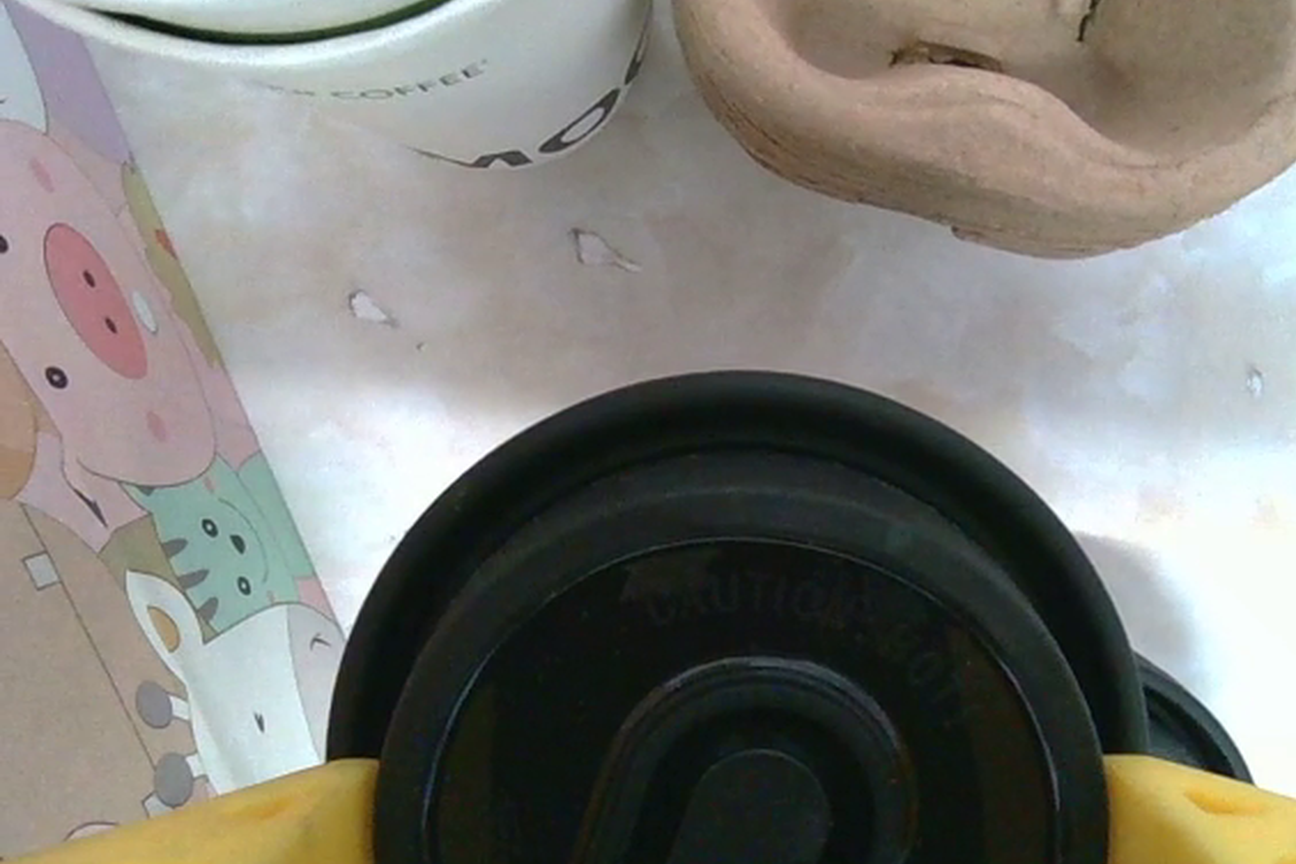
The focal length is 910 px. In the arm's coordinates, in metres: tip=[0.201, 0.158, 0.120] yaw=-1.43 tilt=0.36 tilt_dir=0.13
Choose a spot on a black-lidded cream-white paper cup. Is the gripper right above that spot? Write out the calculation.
Black-lidded cream-white paper cup: at (736, 637)
Going straight down, the gripper lands at: (741, 803)
Offset right in the picture ~ 0.000 m
Offset up in the picture ~ 0.020 m
Picture right, in the arm's axes = (cos(yaw), sin(yaw)) = (cos(-1.43), sin(-1.43)) = (0.140, -0.990)
Picture up, in the arm's axes = (-sin(yaw), cos(yaw)) = (0.990, 0.140)
Move = offset right * picture right + offset up * picture up = 0.000 * (0.140, -0.990) + 0.020 * (0.990, 0.140) = (0.020, 0.003) m
Goal = tip + move = (0.201, 0.158) + (0.020, 0.003) = (0.221, 0.161) m
Length of the move = sqrt(0.020**2 + 0.003**2) = 0.02022 m
Lined up (within 0.02 m)? 0.02022 >= 0.02, so no
